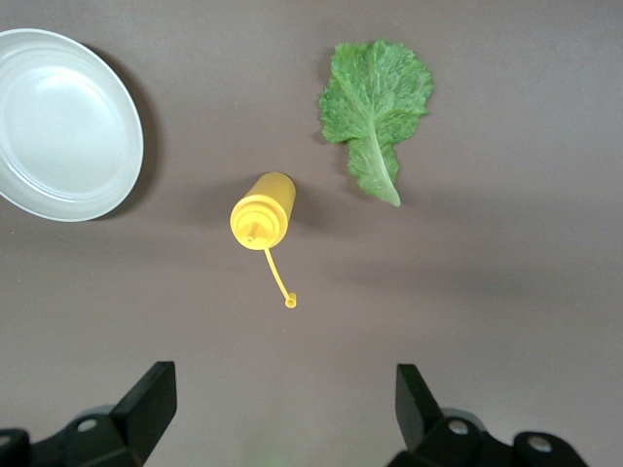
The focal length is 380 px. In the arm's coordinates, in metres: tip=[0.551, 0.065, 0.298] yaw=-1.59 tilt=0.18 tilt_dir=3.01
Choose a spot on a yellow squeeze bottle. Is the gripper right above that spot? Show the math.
Yellow squeeze bottle: pixel (260, 216)
Going straight down, the gripper lands at: (307, 212)
Offset right in the image ≈ -0.034 m
Offset up in the image ≈ 0.032 m
Image right, in the arm's axes = (cos(yaw), sin(yaw)) = (cos(-1.59), sin(-1.59)) = (-0.019, -1.000)
Image up, in the arm's axes = (-sin(yaw), cos(yaw)) = (1.000, -0.019)
Move = offset right · image right + offset up · image up = -0.034 · (-0.019, -1.000) + 0.032 · (1.000, -0.019) = (0.033, 0.033) m
New position = tip + move = (0.551, 0.065) + (0.033, 0.033) = (0.584, 0.098) m
Length of the move = √(0.033² + 0.033²) = 0.047 m
Lined up (within 0.02 m)? 0.047 ≥ 0.02, so no
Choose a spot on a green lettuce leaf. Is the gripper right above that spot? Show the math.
Green lettuce leaf: pixel (380, 88)
Going straight down, the gripper lands at: (307, 212)
Offset right in the image ≈ 0.077 m
Offset up in the image ≈ 0.137 m
Image right, in the arm's axes = (cos(yaw), sin(yaw)) = (cos(-1.59), sin(-1.59)) = (-0.019, -1.000)
Image up, in the arm's axes = (-sin(yaw), cos(yaw)) = (1.000, -0.019)
Move = offset right · image right + offset up · image up = 0.077 · (-0.019, -1.000) + 0.137 · (1.000, -0.019) = (0.136, -0.080) m
New position = tip + move = (0.551, 0.065) + (0.136, -0.080) = (0.687, -0.015) m
Length of the move = √(0.136² + (-0.080)²) = 0.158 m
Lined up (within 0.02 m)? 0.158 ≥ 0.02, so no
